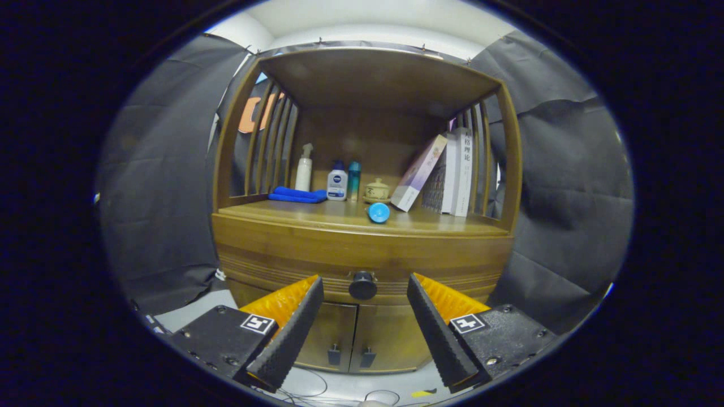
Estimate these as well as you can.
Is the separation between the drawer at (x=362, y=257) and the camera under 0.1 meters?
No

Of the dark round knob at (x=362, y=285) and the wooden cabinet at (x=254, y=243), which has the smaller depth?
dark round knob

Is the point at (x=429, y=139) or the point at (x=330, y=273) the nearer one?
point at (x=330, y=273)

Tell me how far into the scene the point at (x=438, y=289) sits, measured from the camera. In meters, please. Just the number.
0.115

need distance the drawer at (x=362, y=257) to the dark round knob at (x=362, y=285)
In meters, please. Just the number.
0.052

